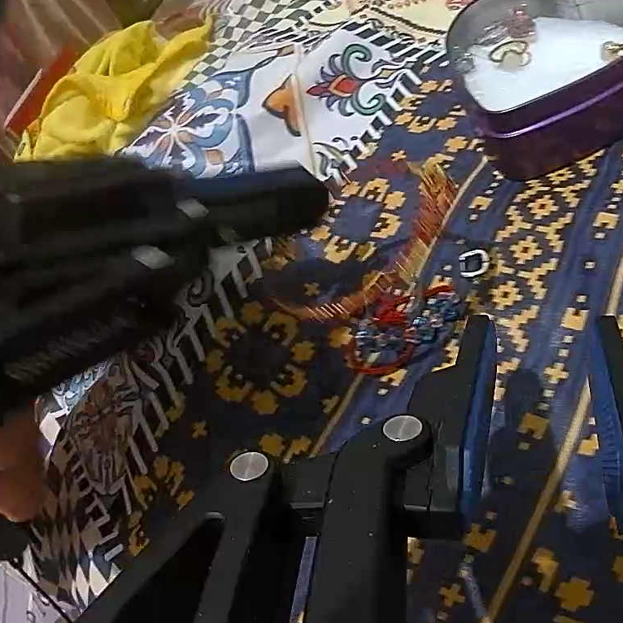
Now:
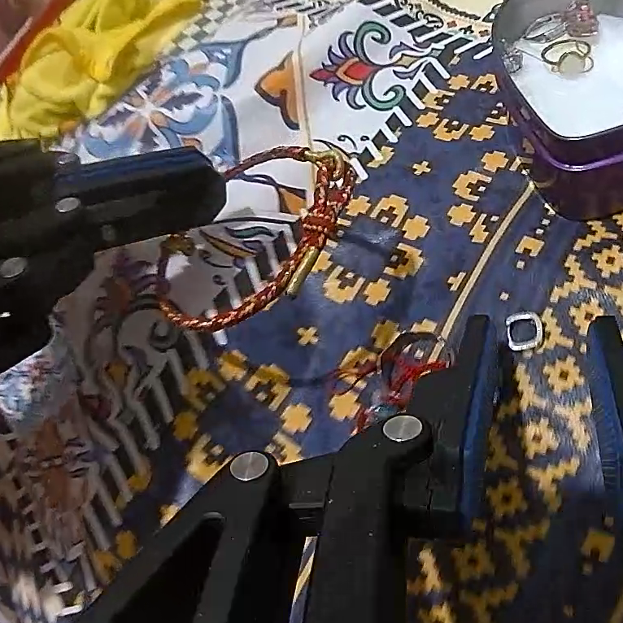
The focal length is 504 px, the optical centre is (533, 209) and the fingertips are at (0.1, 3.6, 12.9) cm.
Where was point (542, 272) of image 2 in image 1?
[490, 220]
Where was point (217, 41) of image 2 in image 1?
[227, 72]
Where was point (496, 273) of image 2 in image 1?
[455, 226]
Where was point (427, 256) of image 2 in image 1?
[403, 220]
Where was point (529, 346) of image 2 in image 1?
[477, 273]
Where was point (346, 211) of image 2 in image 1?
[341, 194]
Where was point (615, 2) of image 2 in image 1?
[549, 5]
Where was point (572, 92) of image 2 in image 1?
[514, 84]
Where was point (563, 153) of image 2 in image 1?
[497, 126]
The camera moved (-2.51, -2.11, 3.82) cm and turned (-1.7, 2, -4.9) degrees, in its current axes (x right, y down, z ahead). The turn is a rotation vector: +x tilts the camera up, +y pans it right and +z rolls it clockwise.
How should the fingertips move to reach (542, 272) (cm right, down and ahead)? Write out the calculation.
Match in image 1: (490, 220)
Lens distortion: small
Corrected for the turn = (490, 220) rotated by (1.7, -2, 4.9) degrees = (472, 201)
Shift in y = 201 − 272 = -71 px
Pixels from centre = 201 − 209 = -8 px
Depth = (focal length × move down − pixels from centre × move ahead) ÷ shift = (504 × (-2.11) − (-8) × 3.82) ÷ (-71) = (-1063.44 − (-30.56)) ÷ (-71) = -1032.88 ÷ (-71) = 14.5 cm
Right of the camera = (x − centre x) × depth ÷ focal length = (542 − 533) × 14.5 ÷ 504 = 0.3 cm
Down from the camera = (y − centre y) × depth ÷ focal length = (272 − 209) × 14.5 ÷ 504 = 1.8 cm
Offset = (right, down, depth) − fingertips = (0.3, 1.8, 14.5) − (0.1, 3.6, 12.9) = (0.2, -1.8, 1.6) cm
If I closed now, would that point be between the fingertips? no
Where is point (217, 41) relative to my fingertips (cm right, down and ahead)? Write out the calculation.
Match in image 1: (227, 72)
Lens distortion: too large to triangulate
Estimated depth ≈ 20.2 cm
Right of the camera ≈ -15.5 cm
Down from the camera ≈ -8.2 cm
Offset = (right, down, depth) − fingertips = (-15.5, -8.2, 20.2) − (0.1, 3.6, 12.9) = (-15.6, -11.8, 7.3) cm
If I closed now, would that point be between the fingertips? no
